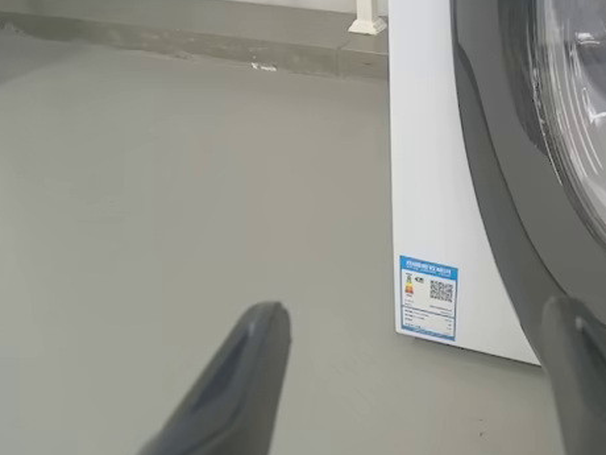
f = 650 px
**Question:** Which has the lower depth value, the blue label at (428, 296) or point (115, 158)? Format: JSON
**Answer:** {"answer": "blue label at (428, 296)"}

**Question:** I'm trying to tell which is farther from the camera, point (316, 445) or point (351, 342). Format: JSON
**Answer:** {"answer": "point (351, 342)"}

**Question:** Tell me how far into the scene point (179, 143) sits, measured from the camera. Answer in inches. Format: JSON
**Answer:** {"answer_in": 47.4}

